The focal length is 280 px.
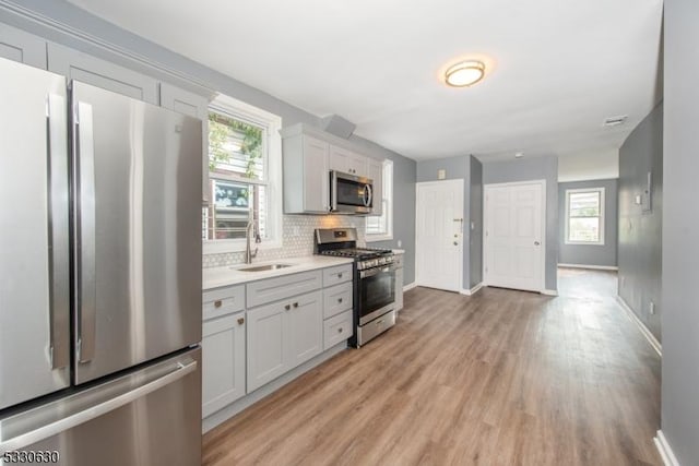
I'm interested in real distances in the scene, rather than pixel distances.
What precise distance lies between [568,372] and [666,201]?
1658 millimetres

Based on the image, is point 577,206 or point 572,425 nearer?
point 572,425

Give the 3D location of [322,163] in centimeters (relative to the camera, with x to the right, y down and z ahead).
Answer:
(-30, -77, 313)

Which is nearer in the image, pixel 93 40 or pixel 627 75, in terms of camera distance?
pixel 93 40

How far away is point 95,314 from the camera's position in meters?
1.09

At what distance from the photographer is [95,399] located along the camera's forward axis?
108 cm

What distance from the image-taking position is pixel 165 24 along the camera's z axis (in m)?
1.91

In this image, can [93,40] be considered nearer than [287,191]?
Yes

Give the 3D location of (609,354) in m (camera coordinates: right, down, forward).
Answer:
(2.61, 1.22, 2.85)

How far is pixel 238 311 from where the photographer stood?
1910 mm

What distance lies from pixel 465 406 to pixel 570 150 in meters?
4.89

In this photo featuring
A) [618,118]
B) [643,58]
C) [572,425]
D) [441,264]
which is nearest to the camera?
[572,425]

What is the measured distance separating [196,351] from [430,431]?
151 cm

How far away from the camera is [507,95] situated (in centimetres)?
284

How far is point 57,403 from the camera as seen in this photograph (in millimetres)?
1024

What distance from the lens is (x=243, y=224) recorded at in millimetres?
2732

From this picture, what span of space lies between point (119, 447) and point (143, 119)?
136cm

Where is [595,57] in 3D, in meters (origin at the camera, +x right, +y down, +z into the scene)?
(1.91, -1.37, 2.20)

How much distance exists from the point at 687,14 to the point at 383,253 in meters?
2.70

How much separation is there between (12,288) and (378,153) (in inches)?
156

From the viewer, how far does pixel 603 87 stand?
8.79ft

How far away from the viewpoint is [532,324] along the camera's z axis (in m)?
3.69

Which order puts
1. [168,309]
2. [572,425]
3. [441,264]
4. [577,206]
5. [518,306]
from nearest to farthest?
[168,309], [572,425], [518,306], [441,264], [577,206]
